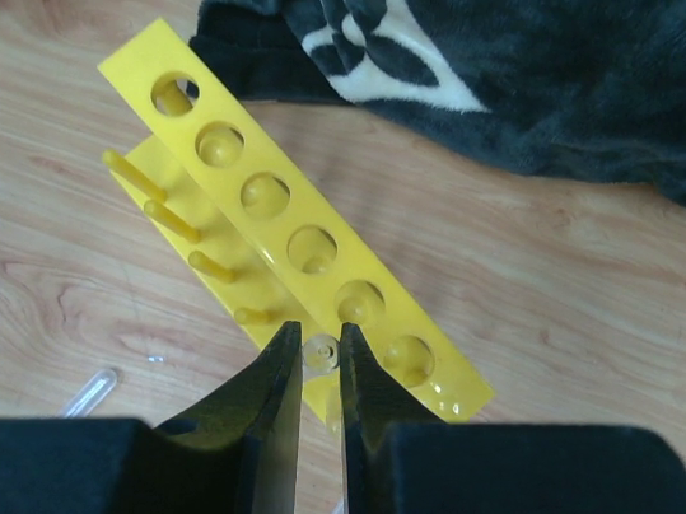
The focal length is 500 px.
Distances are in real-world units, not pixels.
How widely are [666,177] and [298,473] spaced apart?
9.94 inches

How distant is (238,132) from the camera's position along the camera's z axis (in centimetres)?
23.1

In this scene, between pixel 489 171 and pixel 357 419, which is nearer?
pixel 357 419

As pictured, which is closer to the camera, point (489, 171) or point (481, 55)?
point (481, 55)

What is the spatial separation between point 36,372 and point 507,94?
12.07 inches

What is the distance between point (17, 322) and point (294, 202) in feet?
0.671

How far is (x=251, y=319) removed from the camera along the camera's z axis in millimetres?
284

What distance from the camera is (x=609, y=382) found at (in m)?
0.300

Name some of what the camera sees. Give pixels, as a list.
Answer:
- small clear tube [318, 349]

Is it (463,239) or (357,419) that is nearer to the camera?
(357,419)

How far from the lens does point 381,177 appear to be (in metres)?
0.317

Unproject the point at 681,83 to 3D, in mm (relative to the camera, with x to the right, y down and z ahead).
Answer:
(113, -58, 164)

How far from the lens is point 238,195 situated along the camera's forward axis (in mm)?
220

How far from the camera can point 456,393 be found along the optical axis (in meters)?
0.207

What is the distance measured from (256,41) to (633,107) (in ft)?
0.737

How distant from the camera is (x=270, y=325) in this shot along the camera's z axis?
0.941ft

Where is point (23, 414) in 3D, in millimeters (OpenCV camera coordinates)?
(-191, 94, 290)

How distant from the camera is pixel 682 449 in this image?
0.294 metres
